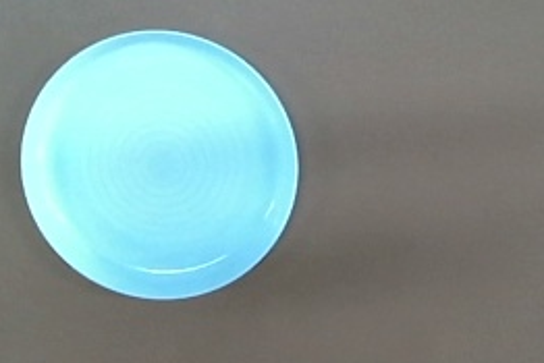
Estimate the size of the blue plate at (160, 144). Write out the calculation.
Real span: about 18.4 cm
Opposite edges: (21, 164), (297, 164)
Apparent span = 297 - 21 = 276 px
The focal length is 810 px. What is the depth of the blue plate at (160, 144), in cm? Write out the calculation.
Distance = focal length * real span / apparent span = 810 * 18.4 / 276 = 54.0 cm
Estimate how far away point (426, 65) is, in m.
0.543
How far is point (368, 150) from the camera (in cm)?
55.6
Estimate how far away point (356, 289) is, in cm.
58.1
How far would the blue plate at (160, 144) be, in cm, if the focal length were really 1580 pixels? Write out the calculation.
Distance = focal length * real span / apparent span = 1580 * 18.4 / 276 = 105.3 cm
